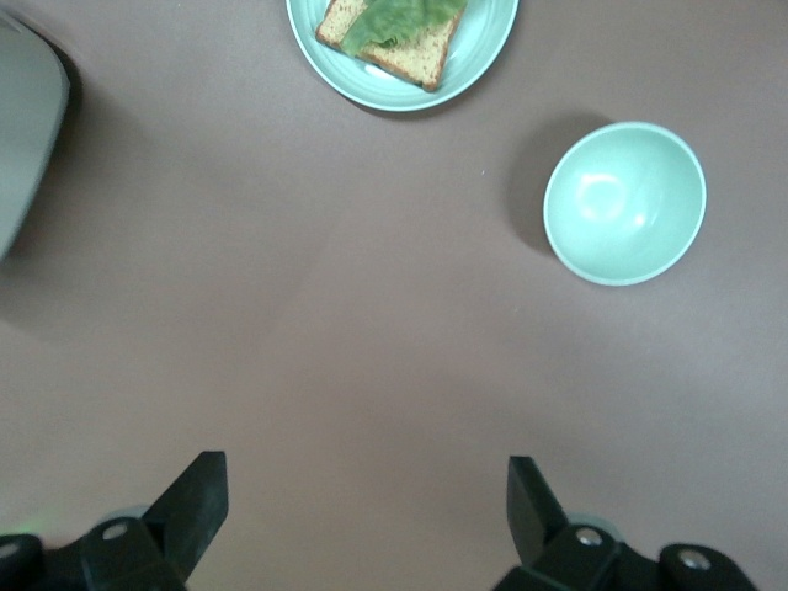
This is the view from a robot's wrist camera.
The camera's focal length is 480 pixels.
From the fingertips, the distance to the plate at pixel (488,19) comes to 0.407 m.
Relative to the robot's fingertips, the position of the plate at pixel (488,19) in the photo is higher.
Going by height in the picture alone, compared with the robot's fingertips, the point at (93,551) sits lower.
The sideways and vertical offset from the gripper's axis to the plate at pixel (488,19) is 0.089 m right and 0.286 m up.
